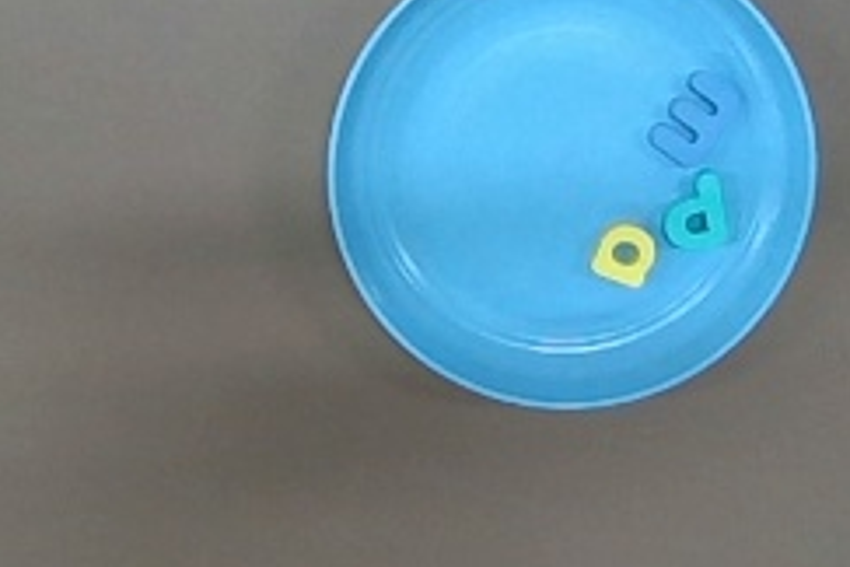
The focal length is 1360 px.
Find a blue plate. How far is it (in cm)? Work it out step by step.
Location: (571, 155)
Edges: (330, 169), (816, 169)
Apparent size = 816 - 330 = 486 px
Actual size ≈ 19.6 cm
Depth = focal length * actual size / apparent size = 1360 * 19.6 / 486 = 54.8 cm
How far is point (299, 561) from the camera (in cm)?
60.1
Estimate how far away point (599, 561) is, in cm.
60.0
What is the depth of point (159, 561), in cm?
60.1
